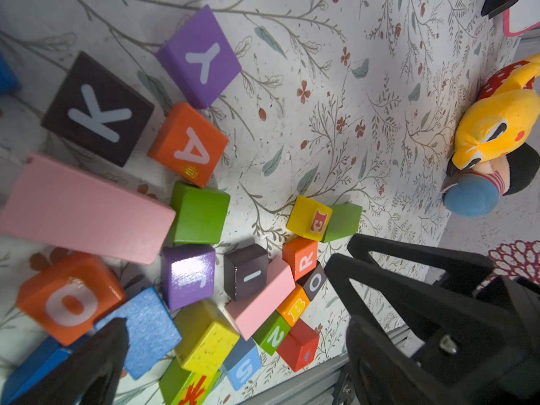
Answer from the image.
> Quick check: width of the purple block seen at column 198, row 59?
31 millimeters.
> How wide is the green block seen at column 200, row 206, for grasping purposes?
29 millimeters.
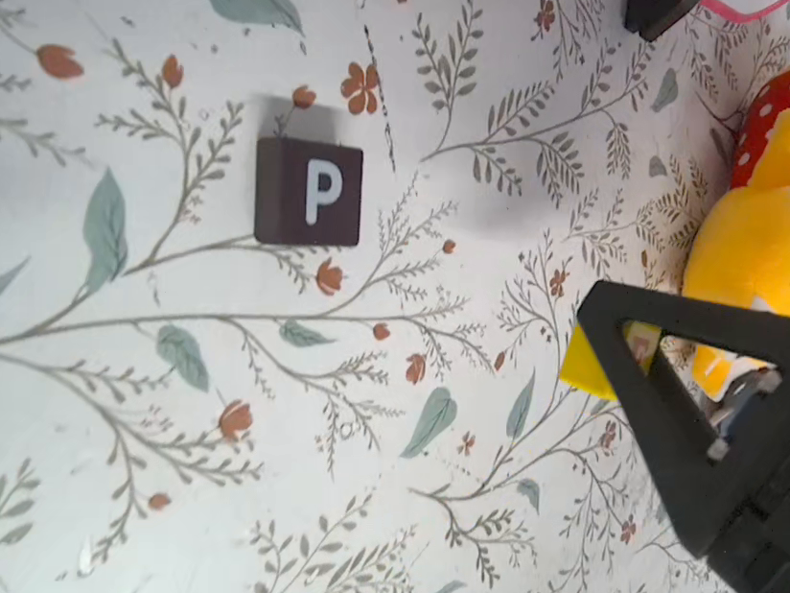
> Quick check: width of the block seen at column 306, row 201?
32 millimeters.
